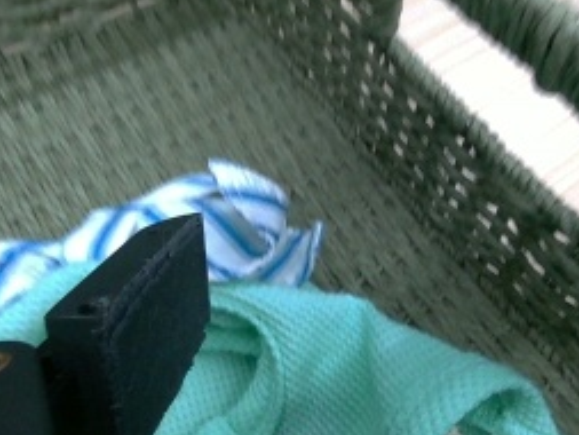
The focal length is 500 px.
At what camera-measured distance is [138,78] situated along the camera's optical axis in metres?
0.243

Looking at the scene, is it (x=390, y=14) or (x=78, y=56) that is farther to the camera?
(x=78, y=56)

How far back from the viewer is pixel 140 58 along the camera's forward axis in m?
0.249

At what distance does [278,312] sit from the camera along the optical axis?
15.0cm

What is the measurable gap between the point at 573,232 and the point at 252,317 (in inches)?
3.66

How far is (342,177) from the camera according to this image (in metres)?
0.211

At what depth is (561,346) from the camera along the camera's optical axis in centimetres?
16.0

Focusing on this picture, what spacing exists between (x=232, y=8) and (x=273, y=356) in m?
0.191

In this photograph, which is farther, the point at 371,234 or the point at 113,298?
the point at 371,234

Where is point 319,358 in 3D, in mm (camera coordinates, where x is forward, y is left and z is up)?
(150, -9, -42)

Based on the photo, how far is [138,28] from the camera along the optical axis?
0.852 ft

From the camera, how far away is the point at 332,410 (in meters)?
0.146

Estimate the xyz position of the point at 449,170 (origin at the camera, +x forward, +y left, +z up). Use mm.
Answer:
(162, -54, 16)

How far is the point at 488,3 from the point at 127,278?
9.4 centimetres

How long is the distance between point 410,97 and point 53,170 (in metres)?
0.153

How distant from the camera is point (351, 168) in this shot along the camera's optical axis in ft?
0.699

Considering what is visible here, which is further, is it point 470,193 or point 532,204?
point 470,193

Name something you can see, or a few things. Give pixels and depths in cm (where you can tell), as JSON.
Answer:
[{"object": "striped cloth", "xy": [236, 216]}, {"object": "mint garment", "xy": [351, 383], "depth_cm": 14.7}, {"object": "basket wall", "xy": [509, 220], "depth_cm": 14.9}]
